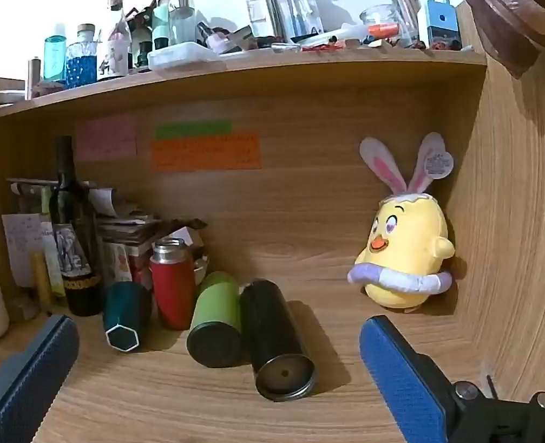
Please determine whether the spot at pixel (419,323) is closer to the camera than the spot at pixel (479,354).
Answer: no
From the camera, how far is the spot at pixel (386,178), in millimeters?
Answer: 541
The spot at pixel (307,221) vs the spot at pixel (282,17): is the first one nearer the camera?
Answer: no
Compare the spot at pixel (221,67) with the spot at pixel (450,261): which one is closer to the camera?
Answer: spot at pixel (221,67)
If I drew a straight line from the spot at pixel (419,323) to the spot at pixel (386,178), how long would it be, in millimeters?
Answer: 239
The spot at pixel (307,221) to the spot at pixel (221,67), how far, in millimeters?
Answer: 332
